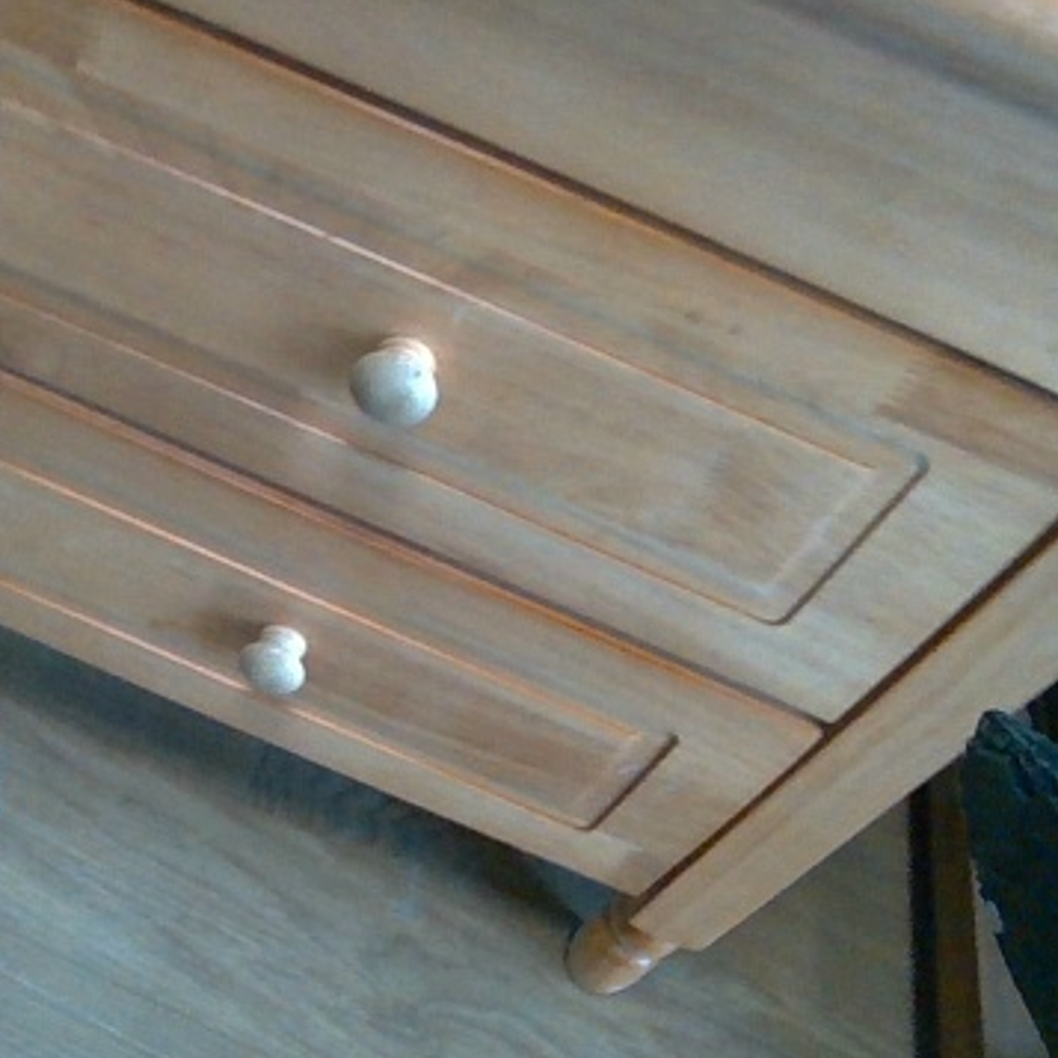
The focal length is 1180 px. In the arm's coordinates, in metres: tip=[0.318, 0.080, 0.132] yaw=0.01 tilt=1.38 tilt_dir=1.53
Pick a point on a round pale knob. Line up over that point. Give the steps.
Round pale knob: at (395, 380)
Where the gripper would land: below the image
Offset right in the image ≈ 0.031 m
Offset up in the image ≈ 0.208 m
Image right, in the arm's axes = (cos(yaw), sin(yaw)) = (cos(0.01), sin(0.01)) = (1.000, 0.010)
Image up, in the arm's axes = (-sin(yaw), cos(yaw)) = (-0.010, 1.000)
Move = offset right * image right + offset up * image up = 0.031 * (1.000, 0.010) + 0.208 * (-0.010, 1.000) = (0.029, 0.208) m
New position = tip + move = (0.318, 0.080) + (0.029, 0.208) = (0.347, 0.288) m
Distance to move = sqrt(0.029^2 + 0.208^2) = 0.210 m
Already lined up (within 0.02 m)? 0.210 >= 0.02, so no
